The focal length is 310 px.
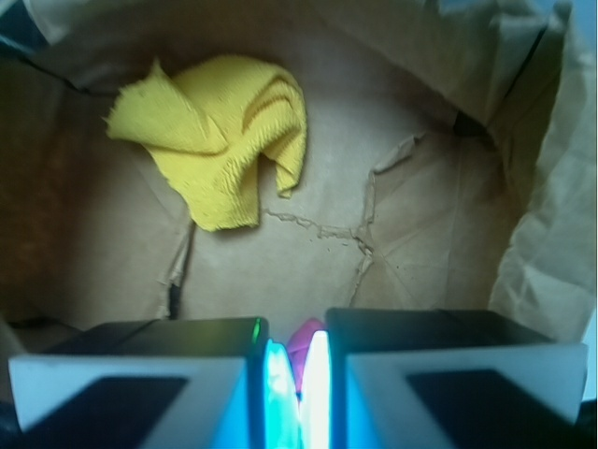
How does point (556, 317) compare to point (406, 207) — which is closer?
point (556, 317)

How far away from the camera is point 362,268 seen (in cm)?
18.2

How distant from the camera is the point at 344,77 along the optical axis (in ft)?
0.569

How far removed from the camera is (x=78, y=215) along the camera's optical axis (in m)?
0.197

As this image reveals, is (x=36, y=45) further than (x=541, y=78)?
Yes

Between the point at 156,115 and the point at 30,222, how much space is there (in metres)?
0.112

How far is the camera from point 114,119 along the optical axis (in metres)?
0.152

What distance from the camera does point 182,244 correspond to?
18.8cm

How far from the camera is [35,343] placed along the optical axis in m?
0.158

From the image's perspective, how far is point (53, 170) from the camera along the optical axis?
19.0 cm

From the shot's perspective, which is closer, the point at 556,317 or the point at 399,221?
the point at 556,317

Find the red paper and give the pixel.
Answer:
[304, 339]

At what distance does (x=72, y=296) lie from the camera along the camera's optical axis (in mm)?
195

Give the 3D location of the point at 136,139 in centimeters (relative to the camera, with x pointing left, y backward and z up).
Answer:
(7.9, -16.3, 4.8)

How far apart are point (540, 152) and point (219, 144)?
134 millimetres

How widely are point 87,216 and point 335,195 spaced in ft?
0.527

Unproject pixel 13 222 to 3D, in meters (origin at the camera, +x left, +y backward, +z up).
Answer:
(0.162, -0.171, 0.004)

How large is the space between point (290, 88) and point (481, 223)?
0.127 meters
